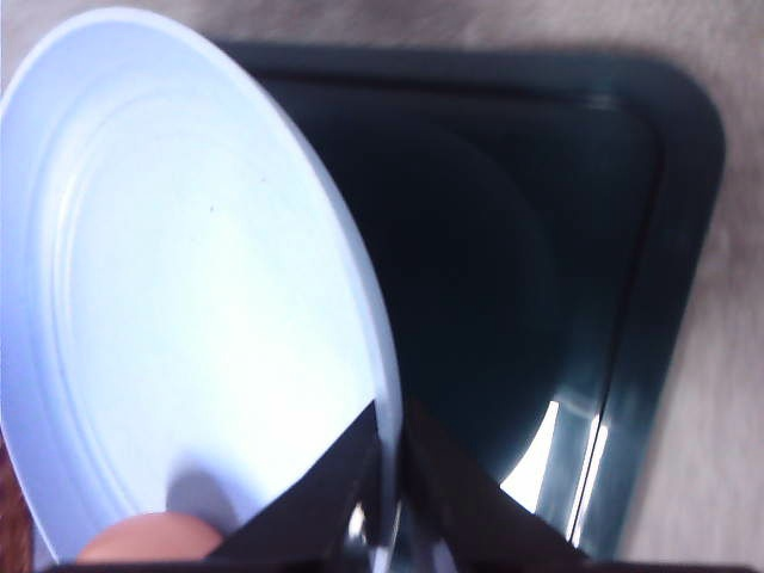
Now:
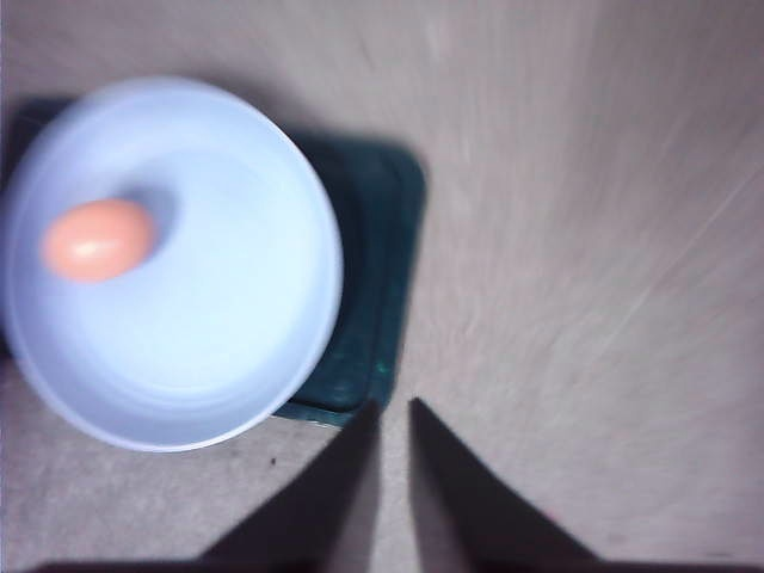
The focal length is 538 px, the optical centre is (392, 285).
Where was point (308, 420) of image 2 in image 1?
out of view
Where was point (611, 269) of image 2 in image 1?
out of view
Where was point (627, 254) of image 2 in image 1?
out of view
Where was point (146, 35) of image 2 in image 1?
out of view
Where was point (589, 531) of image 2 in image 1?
out of view
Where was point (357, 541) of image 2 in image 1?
on the gripper
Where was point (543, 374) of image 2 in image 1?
out of view
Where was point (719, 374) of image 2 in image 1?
out of view
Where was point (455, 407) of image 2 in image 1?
out of view
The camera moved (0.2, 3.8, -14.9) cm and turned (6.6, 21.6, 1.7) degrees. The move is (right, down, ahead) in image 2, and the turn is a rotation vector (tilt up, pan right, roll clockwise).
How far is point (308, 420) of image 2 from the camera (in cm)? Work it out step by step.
Same point in image 1: out of view, so can't triangulate
Depth by eye: about 31.0 cm
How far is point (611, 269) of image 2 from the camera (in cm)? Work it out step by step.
Same point in image 1: out of view, so can't triangulate
Depth by eye: about 28.6 cm
